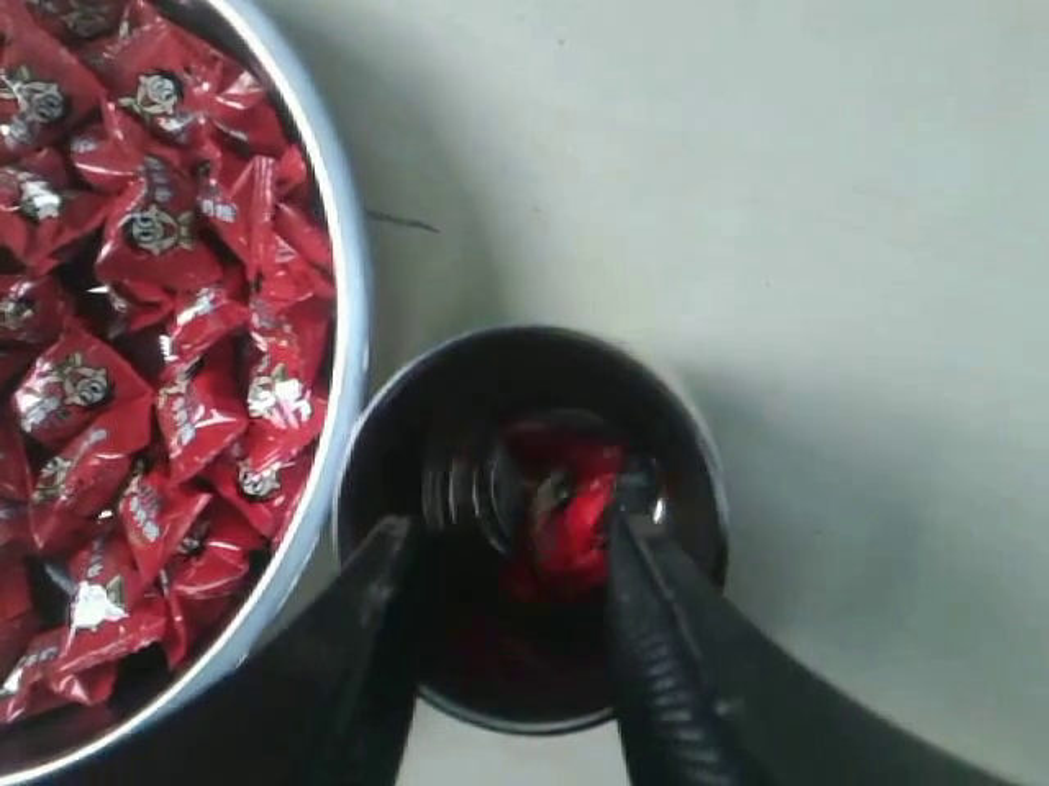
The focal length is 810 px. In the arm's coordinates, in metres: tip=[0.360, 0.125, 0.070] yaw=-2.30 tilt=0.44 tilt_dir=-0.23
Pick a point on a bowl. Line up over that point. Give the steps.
Bowl: at (45, 745)
Going straight down, the gripper lands at: (568, 519)
Error right in the picture ~ -0.126 m
Error up in the picture ~ -0.062 m
Picture right, in the arm's axes = (cos(yaw), sin(yaw)) = (cos(-2.30), sin(-2.30)) = (-0.666, -0.746)
Picture up, in the arm's axes = (-sin(yaw), cos(yaw)) = (0.746, -0.666)
Move = error right * picture right + error up * picture up = -0.126 * (-0.666, -0.746) + (-0.062) * (0.746, -0.666) = (0.038, 0.135) m
Target = tip + move = (0.360, 0.125) + (0.038, 0.135) = (0.398, 0.260) m
Distance to move = sqrt(0.038**2 + 0.135**2) = 0.140 m
Already lined up (within 0.02 m)? 0.140 >= 0.02, so no
